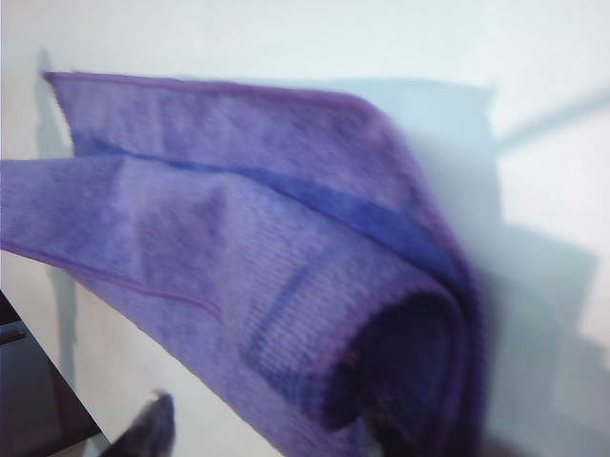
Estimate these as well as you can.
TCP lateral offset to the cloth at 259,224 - 0.8 cm to the left
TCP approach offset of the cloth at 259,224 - 5.2 cm
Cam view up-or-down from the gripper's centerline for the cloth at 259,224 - Up
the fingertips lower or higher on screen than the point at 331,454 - Higher
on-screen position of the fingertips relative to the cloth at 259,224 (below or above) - Below
